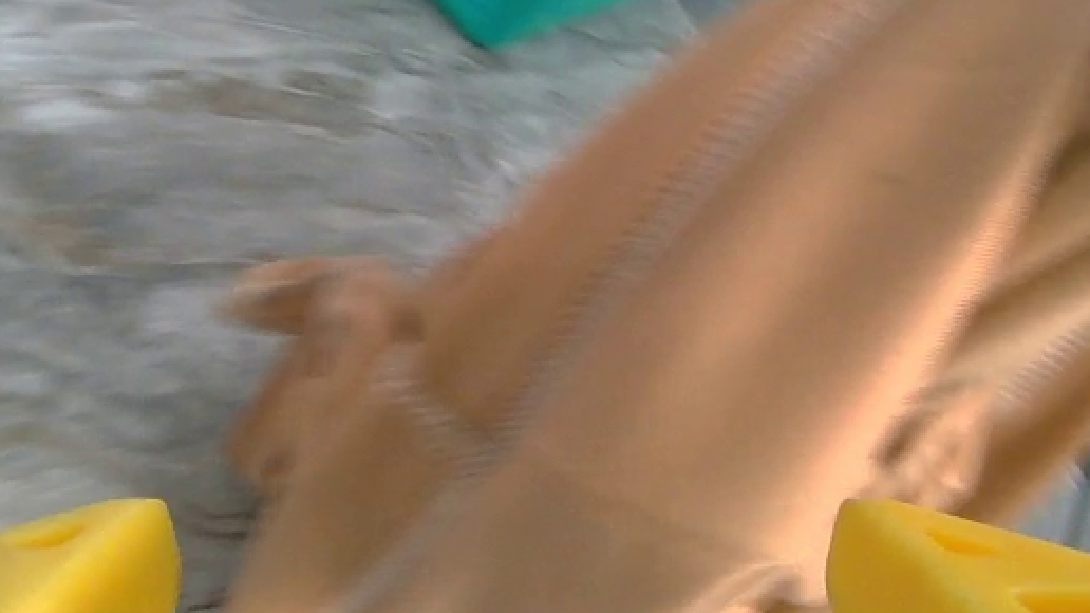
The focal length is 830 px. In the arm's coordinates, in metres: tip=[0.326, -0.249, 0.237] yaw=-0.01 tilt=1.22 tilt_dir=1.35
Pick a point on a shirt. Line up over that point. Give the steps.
Shirt: at (755, 320)
Where the gripper would land: below the picture
Error right in the picture ~ 0.038 m
Error up in the picture ~ 0.037 m
Picture right, in the arm's axes = (cos(yaw), sin(yaw)) = (cos(-0.01), sin(-0.01)) = (1.000, -0.010)
Picture up, in the arm's axes = (-sin(yaw), cos(yaw)) = (0.010, 1.000)
Move = error right * picture right + error up * picture up = 0.038 * (1.000, -0.010) + 0.037 * (0.010, 1.000) = (0.038, 0.037) m
Target = tip + move = (0.326, -0.249) + (0.038, 0.037) = (0.364, -0.212) m
Length of the move = sqrt(0.038**2 + 0.037**2) = 0.053 m
Lined up to begin with (within 0.02 m)? 0.053 >= 0.02, so no
